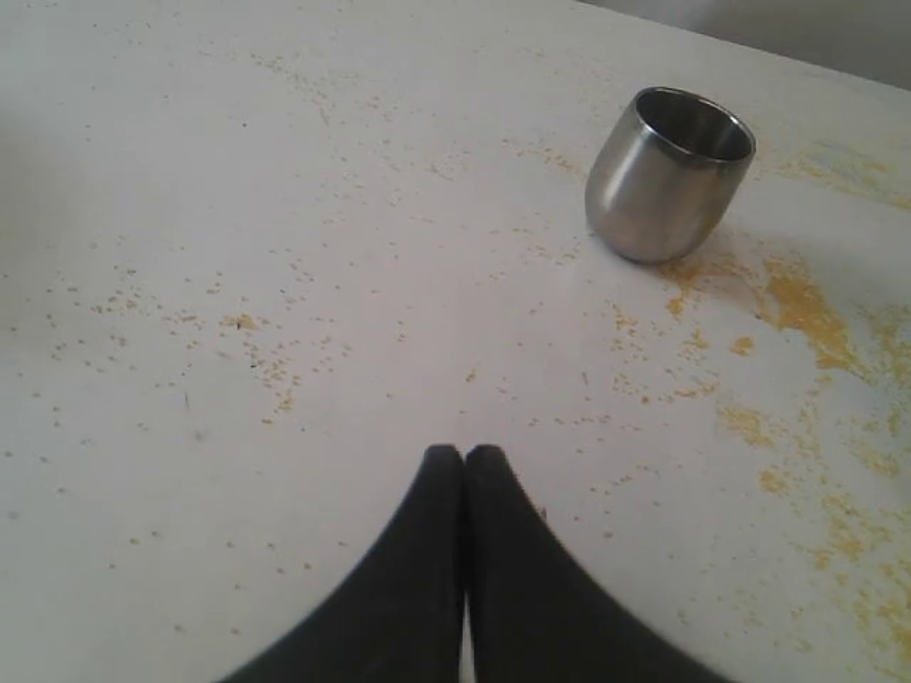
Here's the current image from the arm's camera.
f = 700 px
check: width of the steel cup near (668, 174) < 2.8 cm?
no
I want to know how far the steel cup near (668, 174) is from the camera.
roughly 33.6 cm
